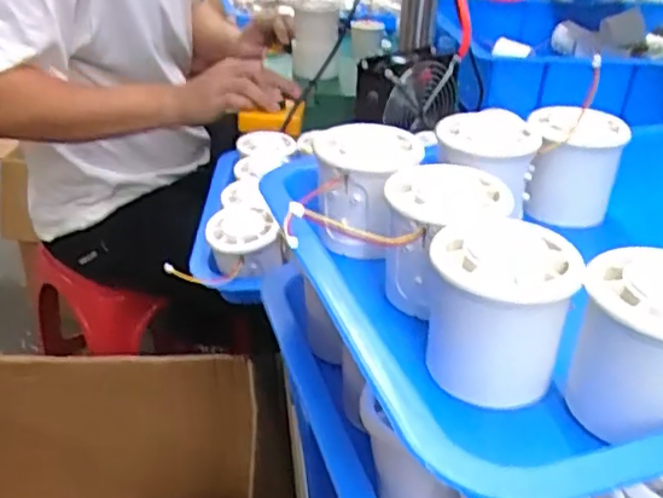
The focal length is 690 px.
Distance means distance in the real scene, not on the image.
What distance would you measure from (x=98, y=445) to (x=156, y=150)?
44.6cm

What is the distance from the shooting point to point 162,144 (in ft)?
3.412

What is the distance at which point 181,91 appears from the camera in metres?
0.806

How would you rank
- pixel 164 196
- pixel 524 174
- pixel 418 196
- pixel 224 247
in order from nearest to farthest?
pixel 418 196 < pixel 524 174 < pixel 224 247 < pixel 164 196

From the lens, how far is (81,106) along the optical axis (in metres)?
0.798

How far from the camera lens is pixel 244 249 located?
1.679 feet

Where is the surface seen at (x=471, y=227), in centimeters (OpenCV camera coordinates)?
(5.6, -0.9, 27.6)

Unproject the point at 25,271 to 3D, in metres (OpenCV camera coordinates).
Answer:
(-0.773, 0.057, 1.765)

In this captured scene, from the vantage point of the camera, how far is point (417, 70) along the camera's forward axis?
75.5 centimetres

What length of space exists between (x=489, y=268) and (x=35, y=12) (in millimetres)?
683

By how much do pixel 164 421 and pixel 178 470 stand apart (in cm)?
10.0

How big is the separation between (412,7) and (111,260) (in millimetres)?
555

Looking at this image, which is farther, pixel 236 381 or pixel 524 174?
pixel 236 381

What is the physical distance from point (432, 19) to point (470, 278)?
2.375ft

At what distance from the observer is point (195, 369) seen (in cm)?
95.4

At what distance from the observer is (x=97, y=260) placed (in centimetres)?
102.5

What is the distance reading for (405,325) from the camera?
327mm

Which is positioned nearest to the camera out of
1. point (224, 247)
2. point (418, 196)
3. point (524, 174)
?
point (418, 196)

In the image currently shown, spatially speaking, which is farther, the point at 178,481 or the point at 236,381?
the point at 178,481

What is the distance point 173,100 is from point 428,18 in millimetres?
348

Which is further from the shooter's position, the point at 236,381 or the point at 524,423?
the point at 236,381

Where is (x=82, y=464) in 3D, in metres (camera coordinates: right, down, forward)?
(-0.374, 0.324, 1.047)

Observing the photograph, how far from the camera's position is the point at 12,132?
2.652 feet
